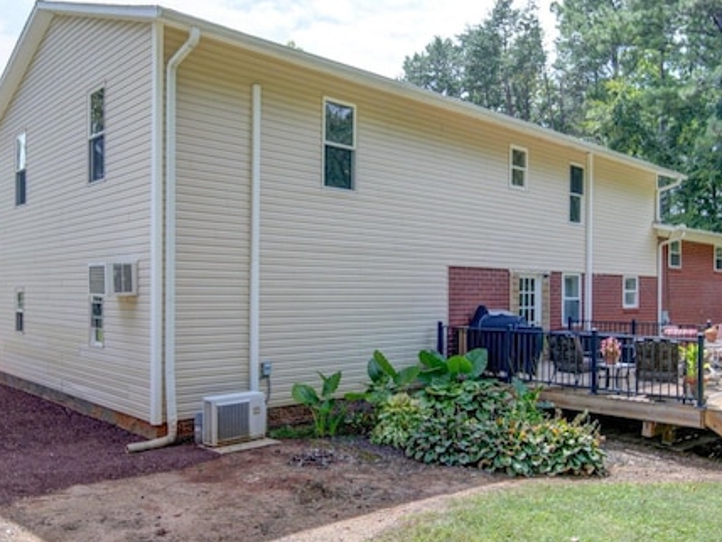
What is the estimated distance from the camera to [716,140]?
65.6 ft

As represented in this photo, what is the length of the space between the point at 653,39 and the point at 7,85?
20703 millimetres

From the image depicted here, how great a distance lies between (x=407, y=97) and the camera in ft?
31.7

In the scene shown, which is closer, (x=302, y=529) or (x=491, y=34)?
(x=302, y=529)

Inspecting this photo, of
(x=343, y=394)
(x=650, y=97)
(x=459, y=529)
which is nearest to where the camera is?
(x=459, y=529)

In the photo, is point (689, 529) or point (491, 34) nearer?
point (689, 529)

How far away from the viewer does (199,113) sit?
748 centimetres

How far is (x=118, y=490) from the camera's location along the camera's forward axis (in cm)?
550

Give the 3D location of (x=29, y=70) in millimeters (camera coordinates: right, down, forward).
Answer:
(-5508, -3326, 10607)

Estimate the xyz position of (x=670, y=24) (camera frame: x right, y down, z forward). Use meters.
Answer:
(10.84, -8.61, 22.55)

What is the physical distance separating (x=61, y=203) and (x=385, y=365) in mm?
5417

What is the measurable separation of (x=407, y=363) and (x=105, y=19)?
6337 mm

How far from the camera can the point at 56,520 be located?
15.4 feet

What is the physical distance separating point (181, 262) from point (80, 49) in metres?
3.90

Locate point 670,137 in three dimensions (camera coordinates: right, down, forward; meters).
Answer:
(11.45, -4.91, 23.66)

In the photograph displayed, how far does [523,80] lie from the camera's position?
114 feet

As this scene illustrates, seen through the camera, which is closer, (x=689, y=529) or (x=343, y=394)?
(x=689, y=529)

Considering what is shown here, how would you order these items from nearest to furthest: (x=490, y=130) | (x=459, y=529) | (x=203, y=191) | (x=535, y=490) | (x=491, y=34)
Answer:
(x=459, y=529) < (x=535, y=490) < (x=203, y=191) < (x=490, y=130) < (x=491, y=34)

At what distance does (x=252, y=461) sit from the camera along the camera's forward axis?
648 centimetres

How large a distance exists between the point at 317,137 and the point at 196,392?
12.3 ft

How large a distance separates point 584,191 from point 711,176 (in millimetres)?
10617

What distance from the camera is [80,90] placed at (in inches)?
352

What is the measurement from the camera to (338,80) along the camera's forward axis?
8890 mm
